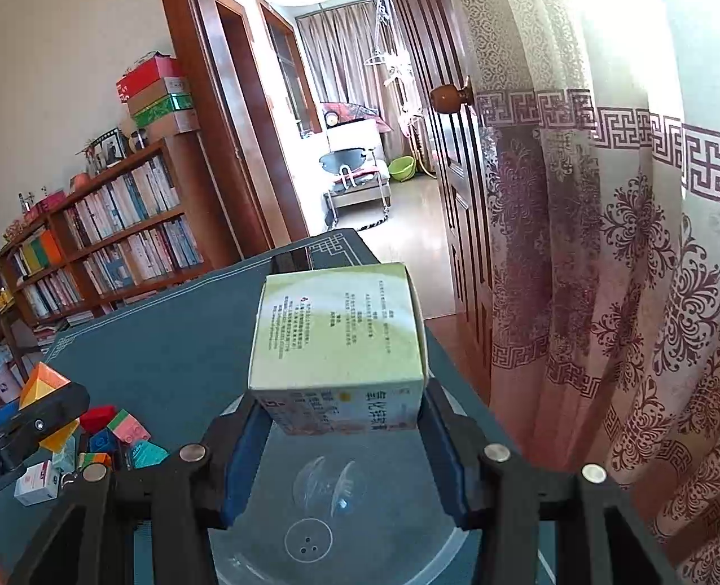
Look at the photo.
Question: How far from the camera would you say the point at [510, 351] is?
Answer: Depth: 54.6 cm.

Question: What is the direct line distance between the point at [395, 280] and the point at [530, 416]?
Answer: Approximately 65.1 cm.

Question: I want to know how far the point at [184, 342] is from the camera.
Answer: The camera is 46.3 cm from the point at [184, 342].

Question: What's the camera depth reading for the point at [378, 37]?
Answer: Its depth is about 366.9 cm.

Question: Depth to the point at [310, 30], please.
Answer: 373.8 cm, roughly.

